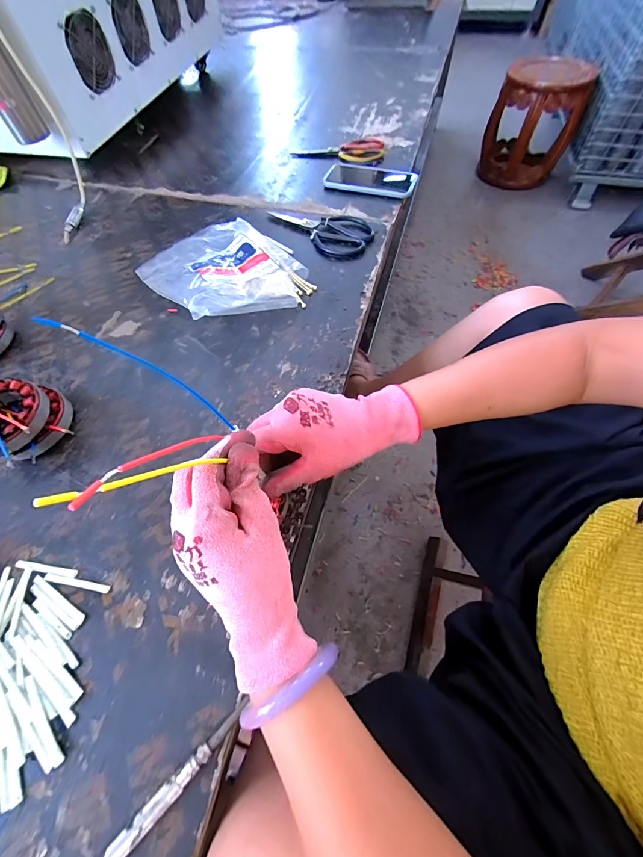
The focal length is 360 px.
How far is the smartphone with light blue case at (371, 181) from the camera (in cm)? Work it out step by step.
Edges: (325, 174), (415, 187)
Real span ≈ 17.3 cm
Span in the image = √((415 - 325)² + (187 - 174)²) = 91 px
Distance from the camera = focal length × real span / span in the image = 360 × 17.3 / 91 = 68.4 cm
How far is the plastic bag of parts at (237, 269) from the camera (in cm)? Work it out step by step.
Edges: (138, 277), (297, 259)
Real span ≈ 24.1 cm
Span in the image = √((297 - 138)² + (277 - 259)²) = 160 px
Distance from the camera = focal length × real span / span in the image = 360 × 24.1 / 160 = 54.2 cm
